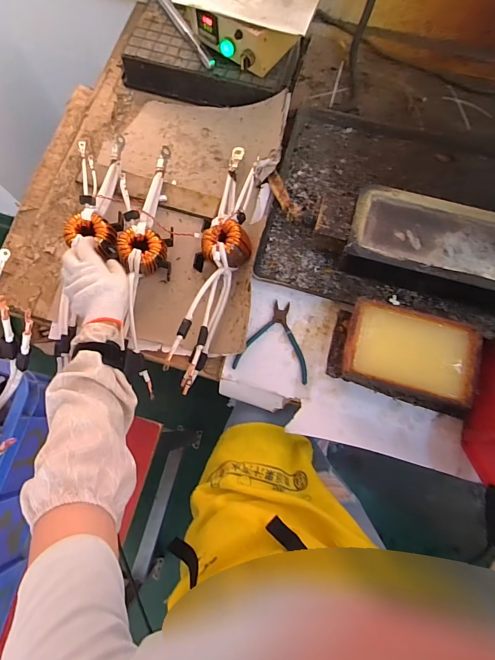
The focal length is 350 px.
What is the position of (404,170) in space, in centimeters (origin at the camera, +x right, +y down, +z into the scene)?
(32.0, -32.6, 70.9)

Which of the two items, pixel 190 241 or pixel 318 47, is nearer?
pixel 190 241

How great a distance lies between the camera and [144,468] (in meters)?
1.076

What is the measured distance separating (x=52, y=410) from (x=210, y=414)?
0.983 metres

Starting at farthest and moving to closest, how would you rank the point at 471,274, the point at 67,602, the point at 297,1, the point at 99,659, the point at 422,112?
the point at 422,112
the point at 297,1
the point at 471,274
the point at 67,602
the point at 99,659

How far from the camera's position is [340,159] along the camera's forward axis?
0.725m

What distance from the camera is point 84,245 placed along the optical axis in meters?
0.534

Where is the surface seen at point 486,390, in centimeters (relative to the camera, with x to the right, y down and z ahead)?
(36.5, 9.2, 53.2)

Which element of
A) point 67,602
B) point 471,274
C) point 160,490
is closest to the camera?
point 67,602

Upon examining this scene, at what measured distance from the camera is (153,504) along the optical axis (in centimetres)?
106.0

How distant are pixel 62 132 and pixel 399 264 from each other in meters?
0.737

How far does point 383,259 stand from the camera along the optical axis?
55.3 cm

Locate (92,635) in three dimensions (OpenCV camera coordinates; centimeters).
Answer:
(-9.7, 18.9, 21.6)

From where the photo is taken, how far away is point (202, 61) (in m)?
0.722

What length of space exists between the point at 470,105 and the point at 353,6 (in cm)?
33.2

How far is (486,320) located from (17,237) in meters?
0.903

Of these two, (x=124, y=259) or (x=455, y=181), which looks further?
(x=455, y=181)

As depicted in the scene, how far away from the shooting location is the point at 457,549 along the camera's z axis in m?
1.220

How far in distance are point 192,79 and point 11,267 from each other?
536 millimetres

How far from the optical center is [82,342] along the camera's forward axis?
1.512 ft

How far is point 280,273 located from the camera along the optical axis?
0.650 metres

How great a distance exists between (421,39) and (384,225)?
53.5 centimetres

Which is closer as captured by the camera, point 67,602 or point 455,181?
point 67,602
